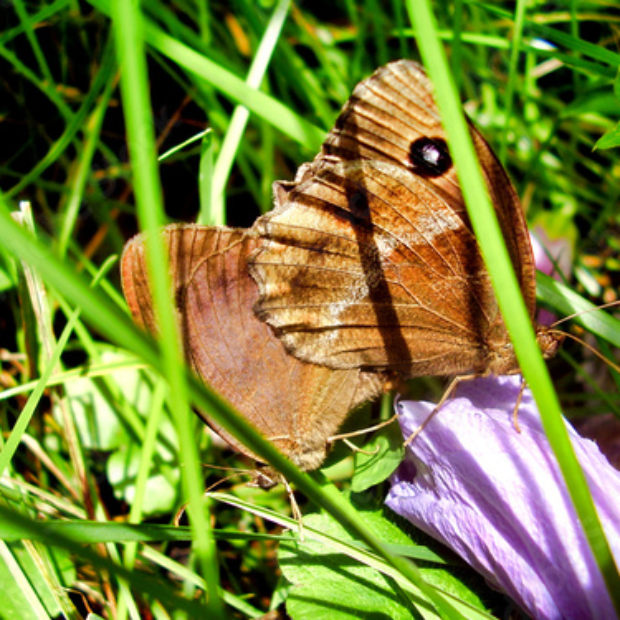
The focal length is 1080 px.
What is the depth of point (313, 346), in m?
0.108
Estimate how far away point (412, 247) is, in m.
0.106
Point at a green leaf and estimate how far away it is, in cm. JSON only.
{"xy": [379, 458], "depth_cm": 10.3}
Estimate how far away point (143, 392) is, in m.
0.119
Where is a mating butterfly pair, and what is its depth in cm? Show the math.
Location: (346, 276)
Edges: (207, 382), (495, 161)
Apparent span = √((495 − 207)² + (382 − 161)²) = 363 px
Actual span ≈ 3.6 cm
Depth = focal length × actual span ÷ apparent span = 1080 × 3.6 ÷ 363 = 10.7 cm
